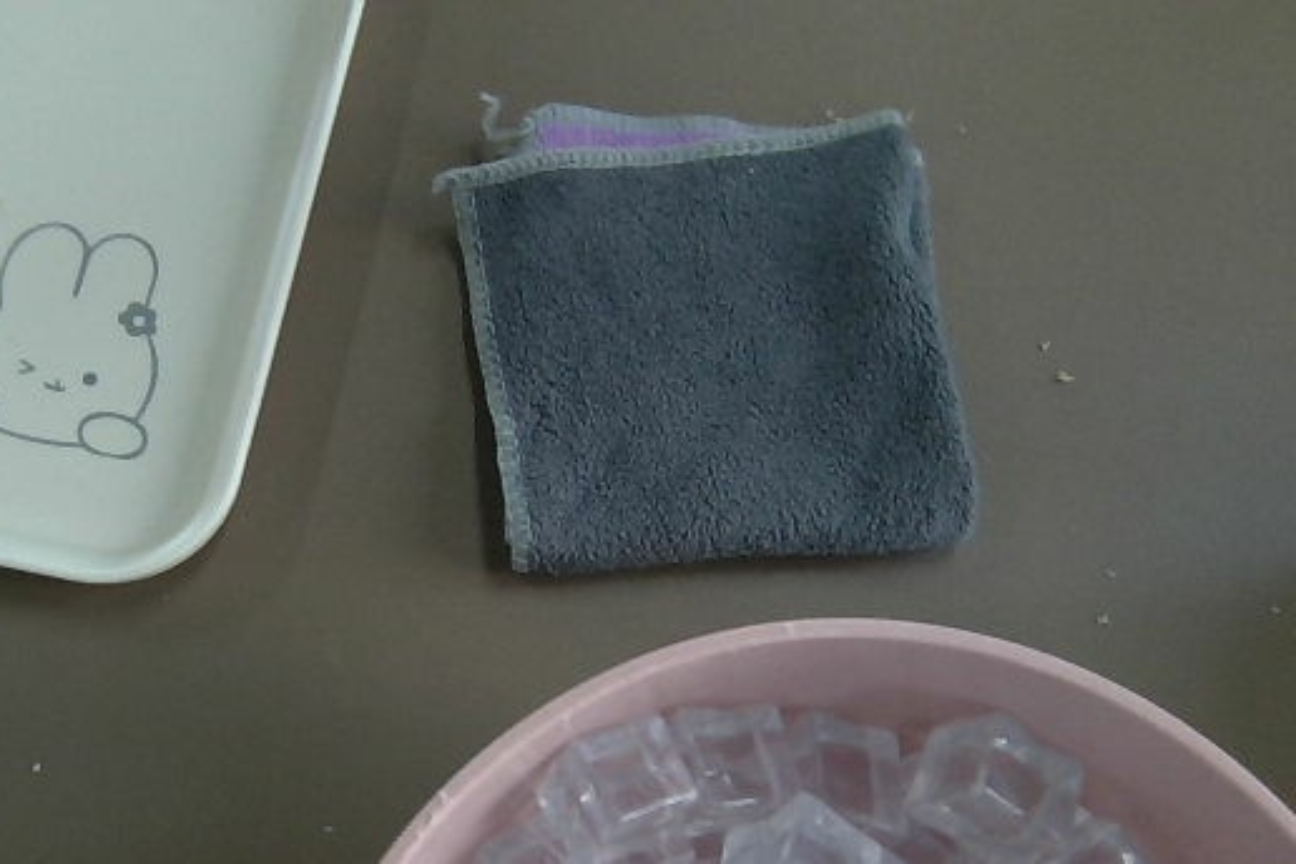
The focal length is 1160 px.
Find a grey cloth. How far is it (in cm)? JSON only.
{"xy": [712, 352], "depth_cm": 31.0}
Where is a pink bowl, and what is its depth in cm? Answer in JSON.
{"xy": [1209, 822], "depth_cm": 20.9}
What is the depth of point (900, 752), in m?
0.232
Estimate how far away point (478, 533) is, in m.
0.308
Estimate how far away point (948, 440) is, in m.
0.298
